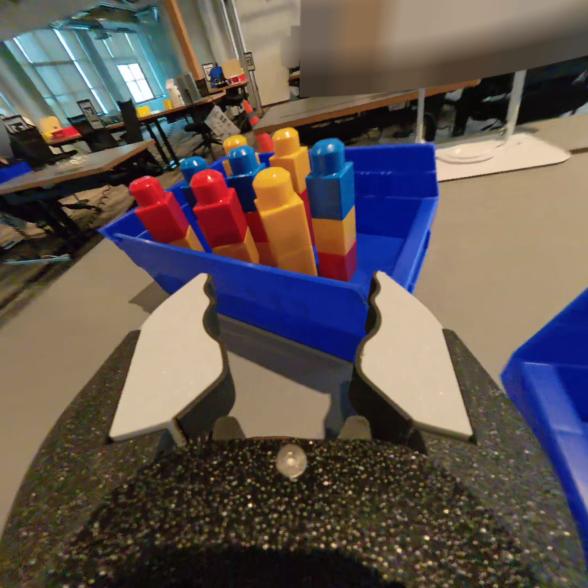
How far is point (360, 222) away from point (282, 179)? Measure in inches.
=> 7.2 in
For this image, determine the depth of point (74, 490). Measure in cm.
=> 4.8 cm
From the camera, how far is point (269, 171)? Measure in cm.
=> 17.0 cm
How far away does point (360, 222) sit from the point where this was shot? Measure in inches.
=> 12.7 in
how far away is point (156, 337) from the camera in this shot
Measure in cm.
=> 8.4 cm
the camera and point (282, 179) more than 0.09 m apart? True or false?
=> true
